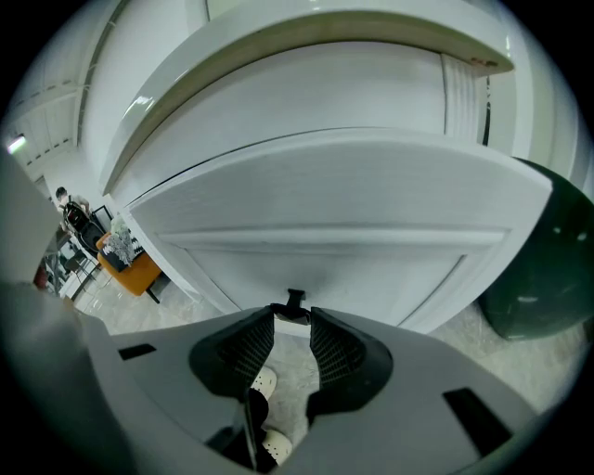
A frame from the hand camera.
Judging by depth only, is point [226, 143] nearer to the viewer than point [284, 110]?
no
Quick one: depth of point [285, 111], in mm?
110 millimeters
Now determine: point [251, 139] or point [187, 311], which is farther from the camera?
point [187, 311]
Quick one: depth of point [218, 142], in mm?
142 millimeters
